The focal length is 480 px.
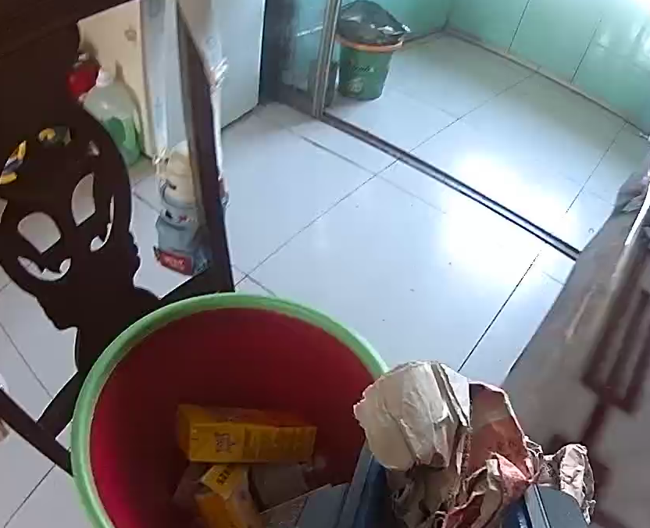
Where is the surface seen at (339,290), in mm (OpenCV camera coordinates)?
(38, 70, 1255)

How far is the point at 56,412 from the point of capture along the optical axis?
1.631 ft

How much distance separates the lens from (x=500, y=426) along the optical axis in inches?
3.96

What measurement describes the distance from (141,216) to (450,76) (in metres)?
1.596

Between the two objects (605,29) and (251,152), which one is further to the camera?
(605,29)

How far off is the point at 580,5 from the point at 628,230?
2.362m

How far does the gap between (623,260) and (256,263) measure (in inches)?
41.50

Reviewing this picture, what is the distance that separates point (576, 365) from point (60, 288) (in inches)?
18.99

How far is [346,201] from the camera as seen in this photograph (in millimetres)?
1492

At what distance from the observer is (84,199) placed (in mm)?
479

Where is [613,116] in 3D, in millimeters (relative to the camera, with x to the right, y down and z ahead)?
(1503, -869, 2195)

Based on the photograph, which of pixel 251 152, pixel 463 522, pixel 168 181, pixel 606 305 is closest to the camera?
pixel 463 522

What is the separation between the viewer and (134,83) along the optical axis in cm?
139.8

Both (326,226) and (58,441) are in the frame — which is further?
(326,226)

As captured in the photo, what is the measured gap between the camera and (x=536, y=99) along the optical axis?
2.148 meters

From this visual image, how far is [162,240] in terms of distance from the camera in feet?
2.068

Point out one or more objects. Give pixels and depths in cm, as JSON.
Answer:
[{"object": "pale tiled floor", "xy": [411, 185], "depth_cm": 156.5}, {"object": "crumpled paper wad", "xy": [450, 458], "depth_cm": 8.3}, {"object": "dark carved wooden chair", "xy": [51, 216], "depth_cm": 41.8}, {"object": "red bin", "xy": [145, 435], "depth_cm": 39.3}]

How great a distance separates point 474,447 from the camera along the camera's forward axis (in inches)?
3.69
